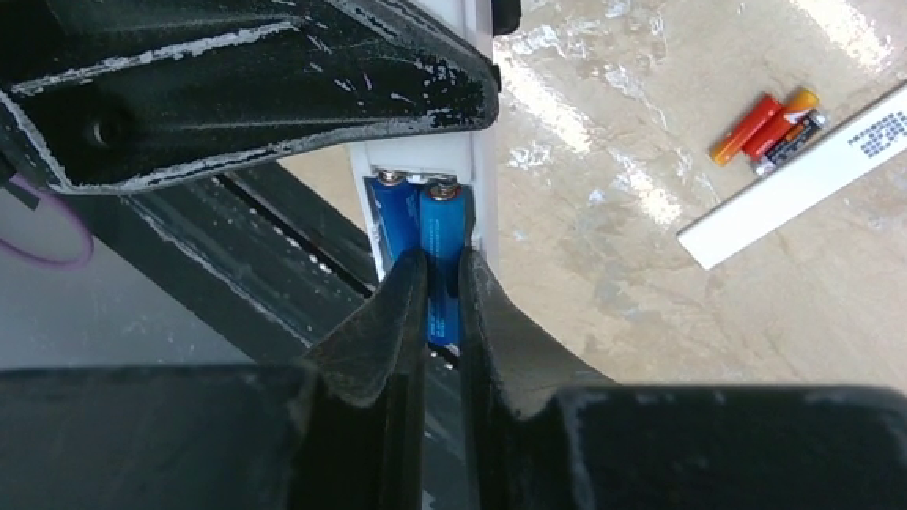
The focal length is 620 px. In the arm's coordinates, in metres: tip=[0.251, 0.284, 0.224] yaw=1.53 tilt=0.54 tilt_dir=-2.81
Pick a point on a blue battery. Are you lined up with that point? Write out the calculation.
Blue battery: pixel (443, 202)
Going straight down, the gripper lands at: (444, 263)
Gap right in the picture: about 0.002 m
Gap up in the picture: about 0.020 m
Picture right, in the arm's axes = (cos(yaw), sin(yaw)) = (cos(1.53), sin(1.53)) = (0.041, 0.999)
Picture up, in the arm's axes = (-sin(yaw), cos(yaw)) = (-0.999, 0.041)
Move = gap right * picture right + gap up * picture up = 0.002 * (0.041, 0.999) + 0.020 * (-0.999, 0.041) = (-0.020, 0.003) m
Goal = tip + move = (0.251, 0.284) + (-0.020, 0.003) = (0.231, 0.287) m
Distance to move = sqrt((-0.020)^2 + 0.003^2) = 0.02022 m
Lined up (within 0.02 m)? 0.02022 >= 0.02, so no
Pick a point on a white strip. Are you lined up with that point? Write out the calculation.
White strip: pixel (904, 117)
Going straight down, the gripper lands at: (444, 263)
Gap right in the picture: about 0.186 m
Gap up in the picture: about -0.006 m (as if seen from straight overhead; perspective puts the point's pixel above the landing spot)
Picture right, in the arm's axes = (cos(yaw), sin(yaw)) = (cos(1.53), sin(1.53)) = (0.041, 0.999)
Picture up, in the arm's axes = (-sin(yaw), cos(yaw)) = (-0.999, 0.041)
Move = gap right * picture right + gap up * picture up = 0.186 * (0.041, 0.999) + (-0.006) * (-0.999, 0.041) = (0.014, 0.186) m
Goal = tip + move = (0.251, 0.284) + (0.014, 0.186) = (0.265, 0.470) m
Distance to move = sqrt(0.014^2 + 0.186^2) = 0.187 m
Lined up (within 0.02 m)? 0.187 >= 0.02, so no
